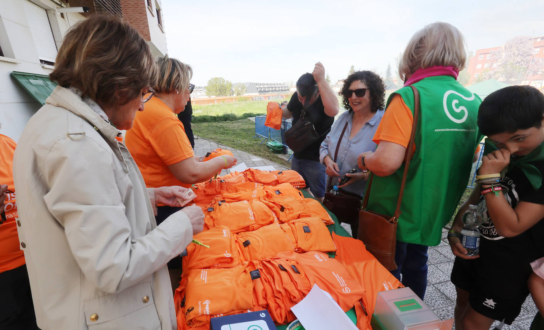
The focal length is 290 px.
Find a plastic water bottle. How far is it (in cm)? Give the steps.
Position in the image: (471, 231)
Opposite edges: (471, 205), (471, 255)
Apparent size = 255 − 205 = 50 px
Real size ≈ 20.5 cm
Depth = focal length × real size ÷ apparent size = 290 × 20.5 ÷ 50 = 118.9 cm
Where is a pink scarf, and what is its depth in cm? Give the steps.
Position in the image: (432, 73)
Opposite edges: (404, 82), (458, 70)
Apparent size = √((458 − 404)² + (82 − 70)²) = 55 px
Real size ≈ 22.5 cm
Depth = focal length × real size ÷ apparent size = 290 × 22.5 ÷ 55 = 118.6 cm
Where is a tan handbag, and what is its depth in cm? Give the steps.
Position in the image: (386, 224)
Opposite edges: (376, 258), (415, 88)
Apparent size = √((415 − 376)² + (258 − 88)²) = 174 px
Real size ≈ 77.9 cm
Depth = focal length × real size ÷ apparent size = 290 × 77.9 ÷ 174 = 129.8 cm
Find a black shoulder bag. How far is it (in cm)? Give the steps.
Position in the image: (301, 132)
Opposite edges: (295, 152), (310, 95)
Apparent size = √((310 − 295)² + (152 − 95)²) = 59 px
Real size ≈ 40.5 cm
Depth = focal length × real size ÷ apparent size = 290 × 40.5 ÷ 59 = 199.1 cm
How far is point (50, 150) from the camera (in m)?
0.647
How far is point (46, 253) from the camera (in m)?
0.688
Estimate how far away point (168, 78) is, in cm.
127.9
